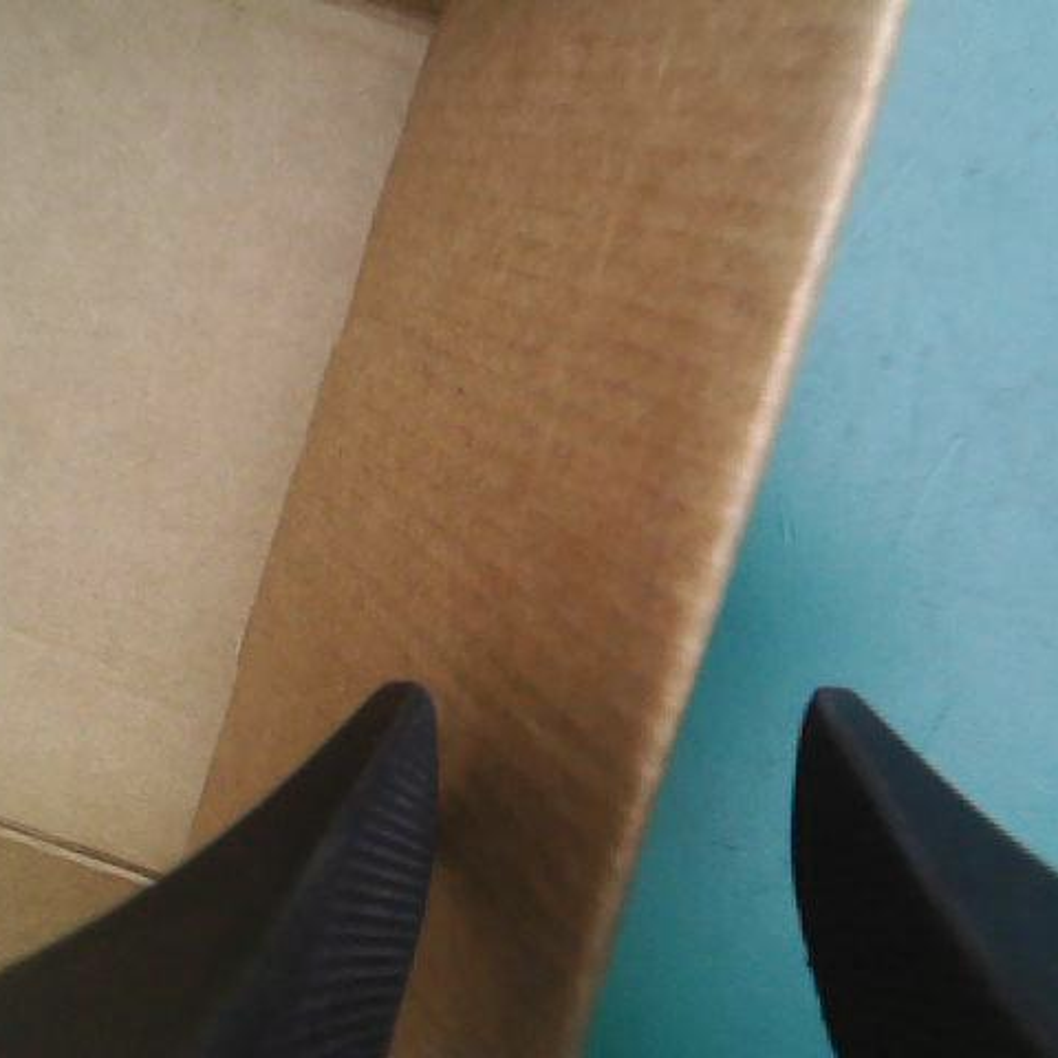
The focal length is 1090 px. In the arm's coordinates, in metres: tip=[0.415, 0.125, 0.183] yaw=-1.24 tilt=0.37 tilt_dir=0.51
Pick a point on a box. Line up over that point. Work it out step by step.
Box: at (192, 527)
Spot straight below the gripper: (615, 764)
Error right in the image ≈ -0.087 m
Error up in the image ≈ 0.021 m
Image right, in the arm's axes = (cos(yaw), sin(yaw)) = (cos(-1.24), sin(-1.24)) = (0.325, -0.946)
Image up, in the arm's axes = (-sin(yaw), cos(yaw)) = (0.946, 0.325)
Move = error right × image right + error up × image up = -0.087 × (0.325, -0.946) + 0.021 × (0.946, 0.325) = (-0.008, 0.089) m
New position = tip + move = (0.415, 0.125) + (-0.008, 0.089) = (0.407, 0.214) m
Length of the move = √((-0.008)² + 0.089²) = 0.089 m
Lined up before the move (within 0.02 m)? 0.089 ≥ 0.02, so no
